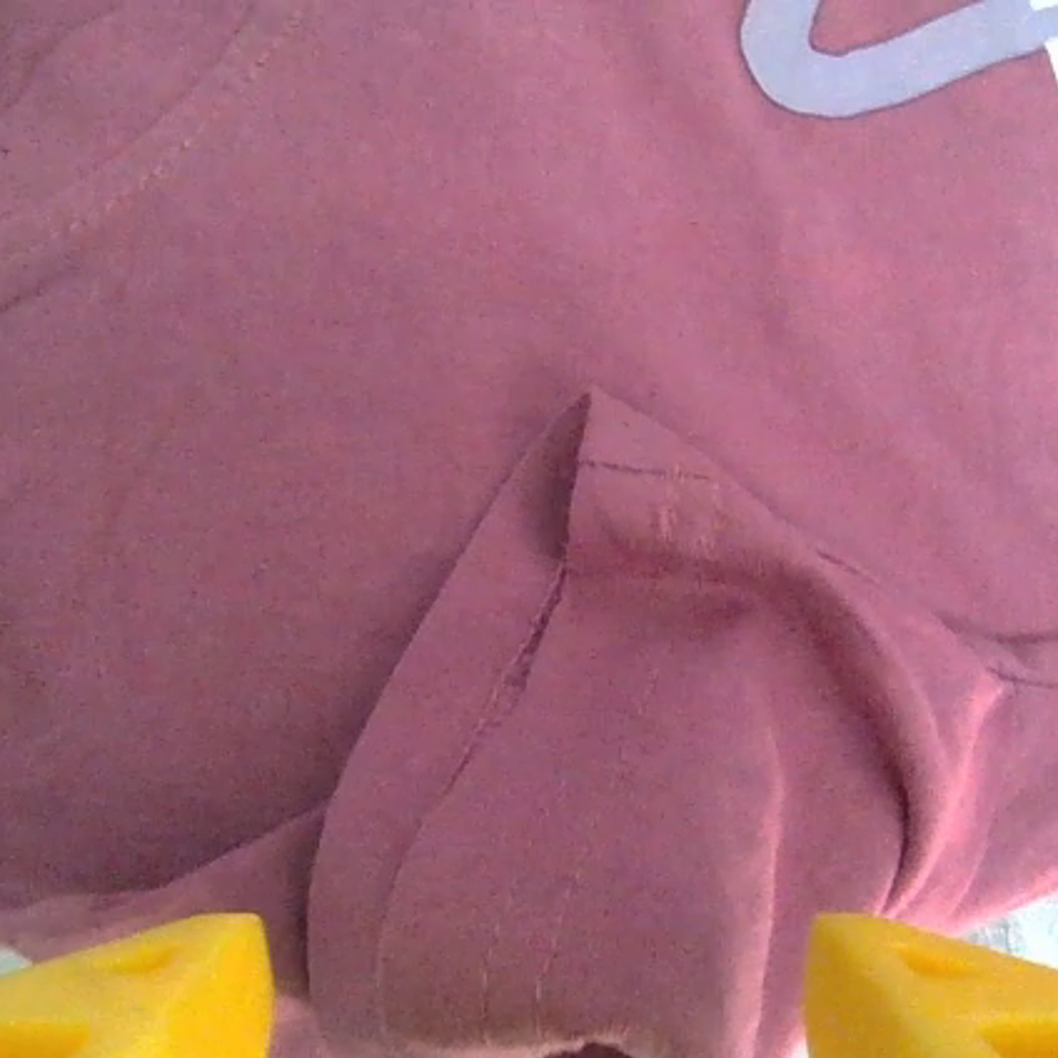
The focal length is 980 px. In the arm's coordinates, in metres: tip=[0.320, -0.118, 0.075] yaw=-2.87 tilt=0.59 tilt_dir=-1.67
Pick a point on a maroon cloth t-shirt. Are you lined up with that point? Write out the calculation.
Maroon cloth t-shirt: at (527, 500)
Where the gripper would land: (478, 903)
Offset right in the image: about 0.012 m
Offset up in the image: about 0.057 m
Image right, in the arm's axes = (cos(yaw), sin(yaw)) = (cos(-2.87), sin(-2.87)) = (-0.963, -0.268)
Image up, in the arm's axes = (-sin(yaw), cos(yaw)) = (0.268, -0.963)
Move = offset right * image right + offset up * image up = 0.012 * (-0.963, -0.268) + 0.057 * (0.268, -0.963) = (0.004, -0.058) m
Goal = tip + move = (0.320, -0.118) + (0.004, -0.058) = (0.324, -0.176) m
Length of the move = sqrt(0.004^2 + (-0.058)^2) = 0.058 m
Lined up (within 0.02 m)? 0.058 >= 0.02, so no
